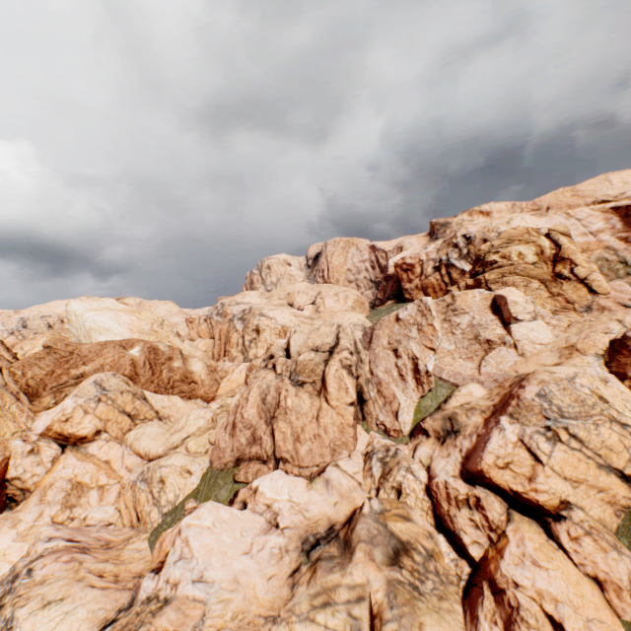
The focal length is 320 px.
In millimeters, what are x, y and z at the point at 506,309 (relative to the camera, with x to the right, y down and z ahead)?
(11659, -392, 19281)

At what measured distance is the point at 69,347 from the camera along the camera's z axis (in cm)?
4150

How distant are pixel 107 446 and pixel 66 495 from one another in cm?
563

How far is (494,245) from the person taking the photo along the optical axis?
2342cm

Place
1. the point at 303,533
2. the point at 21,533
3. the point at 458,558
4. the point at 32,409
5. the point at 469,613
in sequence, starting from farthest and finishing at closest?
the point at 32,409, the point at 21,533, the point at 303,533, the point at 458,558, the point at 469,613

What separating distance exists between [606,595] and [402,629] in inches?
250

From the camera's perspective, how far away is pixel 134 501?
23.3 meters

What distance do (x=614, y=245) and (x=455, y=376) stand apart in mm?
13178

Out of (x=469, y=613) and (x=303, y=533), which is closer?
(x=469, y=613)

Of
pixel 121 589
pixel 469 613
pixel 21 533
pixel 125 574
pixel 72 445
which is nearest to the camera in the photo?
pixel 469 613

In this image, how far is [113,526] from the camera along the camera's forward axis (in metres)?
23.2

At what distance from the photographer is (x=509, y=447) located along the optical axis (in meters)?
12.5

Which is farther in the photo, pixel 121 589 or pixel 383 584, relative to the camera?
pixel 121 589

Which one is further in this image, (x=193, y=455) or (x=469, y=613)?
(x=193, y=455)

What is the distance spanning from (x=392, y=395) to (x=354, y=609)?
10885 millimetres

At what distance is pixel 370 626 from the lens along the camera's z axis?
412 inches

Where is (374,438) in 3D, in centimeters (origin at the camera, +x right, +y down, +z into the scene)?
(356, 745, 1916)

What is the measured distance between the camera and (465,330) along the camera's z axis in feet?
67.7

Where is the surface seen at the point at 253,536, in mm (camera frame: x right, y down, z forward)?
(-2879, 10343, 14742)

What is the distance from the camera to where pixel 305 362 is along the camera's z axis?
22.1m

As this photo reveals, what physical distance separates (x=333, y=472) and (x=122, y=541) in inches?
625

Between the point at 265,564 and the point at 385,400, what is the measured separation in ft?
35.4

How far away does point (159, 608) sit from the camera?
36.5ft
